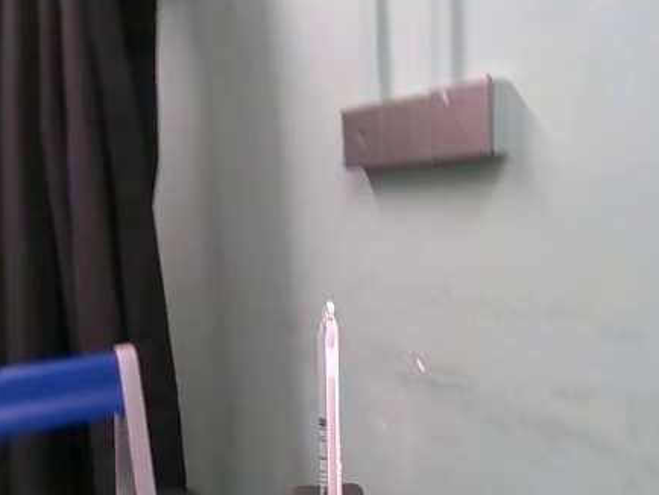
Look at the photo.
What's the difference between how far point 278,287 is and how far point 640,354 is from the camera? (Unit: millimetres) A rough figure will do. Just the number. 527
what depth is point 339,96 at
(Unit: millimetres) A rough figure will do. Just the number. 971
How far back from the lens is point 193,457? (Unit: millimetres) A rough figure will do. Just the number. 1557
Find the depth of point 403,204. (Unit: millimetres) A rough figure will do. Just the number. 880
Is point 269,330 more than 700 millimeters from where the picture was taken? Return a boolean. true
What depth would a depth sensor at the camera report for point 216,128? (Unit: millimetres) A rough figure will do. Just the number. 1295
